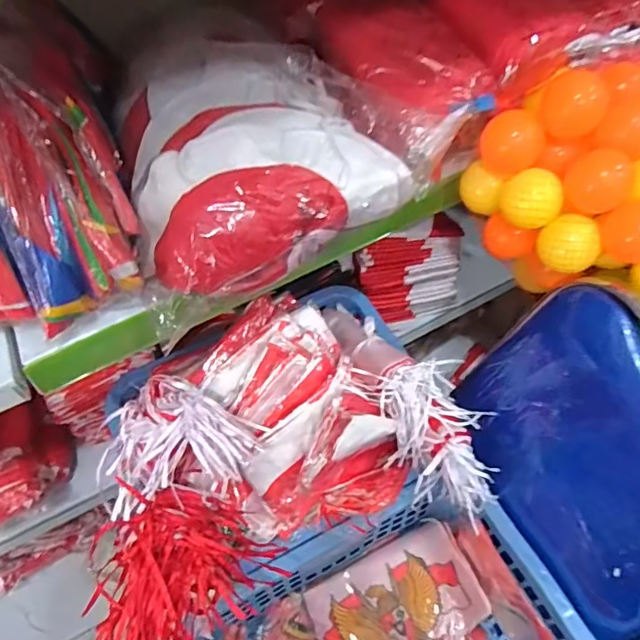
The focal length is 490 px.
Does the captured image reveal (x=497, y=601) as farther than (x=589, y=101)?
Yes

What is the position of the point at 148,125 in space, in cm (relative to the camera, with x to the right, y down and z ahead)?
(-17.6, -19.9, 50.1)

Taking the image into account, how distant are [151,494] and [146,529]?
0.134 ft

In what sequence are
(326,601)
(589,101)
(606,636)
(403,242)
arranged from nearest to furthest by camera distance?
1. (589,101)
2. (606,636)
3. (326,601)
4. (403,242)

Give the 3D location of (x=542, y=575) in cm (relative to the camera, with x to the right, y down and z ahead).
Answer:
(26.0, 29.9, 57.2)

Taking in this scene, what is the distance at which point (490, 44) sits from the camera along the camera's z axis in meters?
0.547

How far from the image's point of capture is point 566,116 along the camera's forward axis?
1.527ft

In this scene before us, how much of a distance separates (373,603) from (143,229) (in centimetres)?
53.9

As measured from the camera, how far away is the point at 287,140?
484 millimetres

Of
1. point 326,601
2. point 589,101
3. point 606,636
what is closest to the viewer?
point 589,101

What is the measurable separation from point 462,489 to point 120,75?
635 millimetres

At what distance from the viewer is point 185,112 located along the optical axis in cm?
49.9

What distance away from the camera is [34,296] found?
0.455 metres

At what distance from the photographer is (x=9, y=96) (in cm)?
41.6

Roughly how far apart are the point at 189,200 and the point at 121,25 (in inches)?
10.03

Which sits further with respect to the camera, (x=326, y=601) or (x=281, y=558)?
(x=326, y=601)

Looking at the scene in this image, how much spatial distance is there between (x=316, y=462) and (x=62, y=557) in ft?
2.502

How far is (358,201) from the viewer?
48.5 cm

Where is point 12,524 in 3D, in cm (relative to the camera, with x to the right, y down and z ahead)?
(-44.9, 29.8, 71.3)

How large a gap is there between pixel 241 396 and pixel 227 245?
21.9cm

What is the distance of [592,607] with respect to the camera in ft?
1.847

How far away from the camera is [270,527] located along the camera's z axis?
0.592 metres
